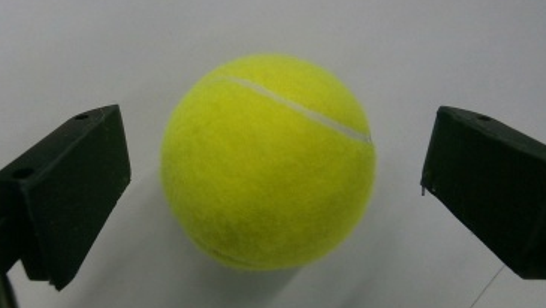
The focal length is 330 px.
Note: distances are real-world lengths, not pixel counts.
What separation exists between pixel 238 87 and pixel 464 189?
0.200 feet

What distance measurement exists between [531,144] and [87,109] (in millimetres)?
141

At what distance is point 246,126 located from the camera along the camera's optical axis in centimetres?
7.3

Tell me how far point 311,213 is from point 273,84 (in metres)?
0.032

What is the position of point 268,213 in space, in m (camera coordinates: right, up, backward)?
(-0.001, -0.013, -0.074)

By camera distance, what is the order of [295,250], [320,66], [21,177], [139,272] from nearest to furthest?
[21,177] → [295,250] → [139,272] → [320,66]

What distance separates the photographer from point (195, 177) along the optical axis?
75mm

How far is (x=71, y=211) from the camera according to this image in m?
0.066

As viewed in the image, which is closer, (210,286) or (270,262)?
(270,262)

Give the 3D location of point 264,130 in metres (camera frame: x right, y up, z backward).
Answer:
(-0.002, 0.005, -0.073)

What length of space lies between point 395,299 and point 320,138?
95 millimetres

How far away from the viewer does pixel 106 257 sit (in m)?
0.118

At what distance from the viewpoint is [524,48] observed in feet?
0.564

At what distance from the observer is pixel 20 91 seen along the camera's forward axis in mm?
122

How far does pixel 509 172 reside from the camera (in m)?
0.071

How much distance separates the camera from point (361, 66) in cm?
15.2

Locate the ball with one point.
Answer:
[268, 162]

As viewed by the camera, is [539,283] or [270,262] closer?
[270,262]
